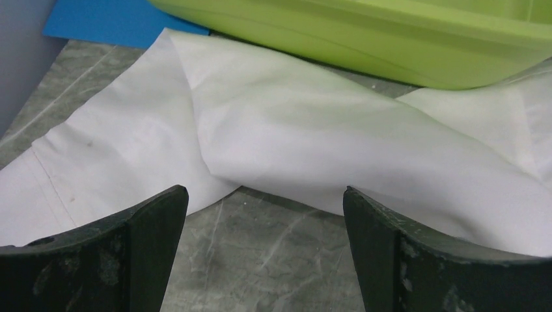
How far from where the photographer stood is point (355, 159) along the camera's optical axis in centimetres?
14.4

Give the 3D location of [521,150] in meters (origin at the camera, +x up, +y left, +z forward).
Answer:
(0.005, -0.161, 0.182)

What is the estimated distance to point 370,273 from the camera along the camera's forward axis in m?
0.105

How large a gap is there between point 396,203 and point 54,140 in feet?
0.759

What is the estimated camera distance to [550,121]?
179 millimetres

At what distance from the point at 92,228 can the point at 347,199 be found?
0.349 ft

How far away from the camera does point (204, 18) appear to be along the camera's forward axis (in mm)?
208

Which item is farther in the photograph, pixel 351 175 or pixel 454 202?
pixel 351 175

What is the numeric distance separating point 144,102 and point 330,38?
0.146m

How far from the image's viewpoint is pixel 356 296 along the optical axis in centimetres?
15.9

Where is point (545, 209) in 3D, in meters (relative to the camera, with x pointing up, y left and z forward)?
(-0.022, -0.116, 0.119)

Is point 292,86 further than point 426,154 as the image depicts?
Yes

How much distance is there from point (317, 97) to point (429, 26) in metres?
0.070

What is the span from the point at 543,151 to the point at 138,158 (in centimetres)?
27.2

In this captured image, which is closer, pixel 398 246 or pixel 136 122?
pixel 398 246

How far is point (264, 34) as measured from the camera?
0.646 ft

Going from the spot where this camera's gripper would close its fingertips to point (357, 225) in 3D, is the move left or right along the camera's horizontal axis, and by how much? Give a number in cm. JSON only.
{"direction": "right", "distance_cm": 4.2}

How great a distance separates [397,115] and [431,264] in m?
0.110

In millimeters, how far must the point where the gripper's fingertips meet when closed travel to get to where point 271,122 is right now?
44

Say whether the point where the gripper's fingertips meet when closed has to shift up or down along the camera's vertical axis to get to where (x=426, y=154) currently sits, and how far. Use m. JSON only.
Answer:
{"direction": "up", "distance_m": 0.019}

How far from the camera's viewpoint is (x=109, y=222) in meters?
0.093

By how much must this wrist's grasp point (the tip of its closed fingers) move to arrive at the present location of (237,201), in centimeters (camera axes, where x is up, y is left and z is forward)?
(-1.1, 1.9, 3.7)

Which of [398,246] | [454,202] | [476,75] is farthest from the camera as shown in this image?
[476,75]

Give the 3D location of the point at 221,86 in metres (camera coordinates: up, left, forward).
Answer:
(0.052, 0.039, 0.204)

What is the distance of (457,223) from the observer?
5.06 inches

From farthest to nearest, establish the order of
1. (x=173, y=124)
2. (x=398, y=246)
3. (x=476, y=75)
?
(x=173, y=124) > (x=476, y=75) > (x=398, y=246)

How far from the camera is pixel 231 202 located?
18.6cm
